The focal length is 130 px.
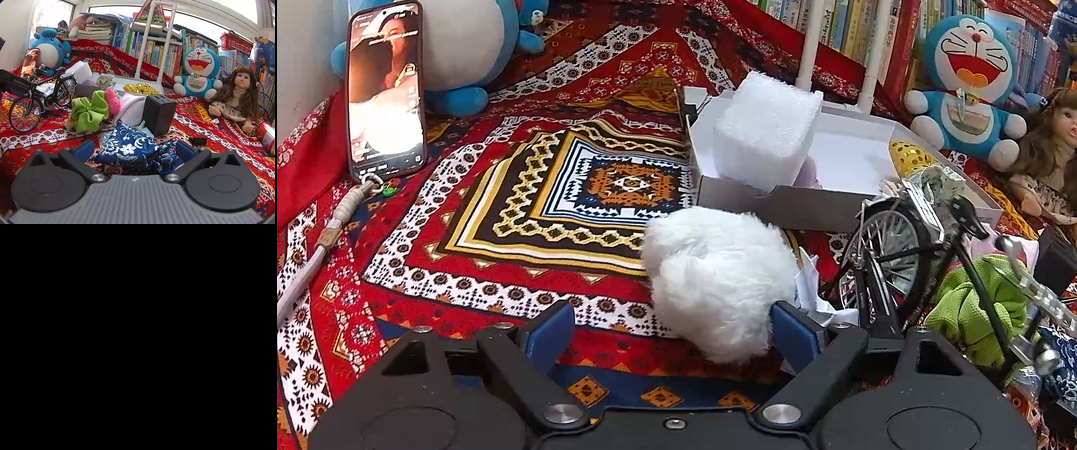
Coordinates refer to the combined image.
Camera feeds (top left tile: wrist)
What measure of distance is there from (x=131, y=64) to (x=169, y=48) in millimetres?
209

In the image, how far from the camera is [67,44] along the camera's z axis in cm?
51.7

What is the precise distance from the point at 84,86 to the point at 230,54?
2.366 ft

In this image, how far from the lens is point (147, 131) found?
20.8cm

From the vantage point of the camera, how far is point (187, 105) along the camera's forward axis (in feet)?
1.31

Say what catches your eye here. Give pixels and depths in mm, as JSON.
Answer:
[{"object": "pale pink cloth", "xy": [130, 106], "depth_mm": 220}, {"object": "dark blue pouch", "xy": [130, 146], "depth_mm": 130}, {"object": "green scrunchie", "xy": [89, 112], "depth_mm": 184}, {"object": "laughing cat", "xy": [199, 70], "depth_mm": 458}]

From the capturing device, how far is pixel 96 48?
0.54 metres

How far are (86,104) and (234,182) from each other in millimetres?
210

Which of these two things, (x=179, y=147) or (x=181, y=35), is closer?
(x=179, y=147)

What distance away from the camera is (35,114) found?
203 millimetres

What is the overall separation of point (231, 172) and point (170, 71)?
60.2 centimetres

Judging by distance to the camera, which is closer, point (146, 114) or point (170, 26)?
point (146, 114)

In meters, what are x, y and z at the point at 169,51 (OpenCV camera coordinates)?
(0.163, -0.294, 0.574)

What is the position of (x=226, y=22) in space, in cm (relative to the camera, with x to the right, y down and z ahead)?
(60.0, -57.8, 53.7)

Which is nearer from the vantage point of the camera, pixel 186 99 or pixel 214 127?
pixel 214 127

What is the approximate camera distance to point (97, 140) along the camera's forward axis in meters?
0.18

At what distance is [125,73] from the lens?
61.8 cm

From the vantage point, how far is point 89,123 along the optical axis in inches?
7.02
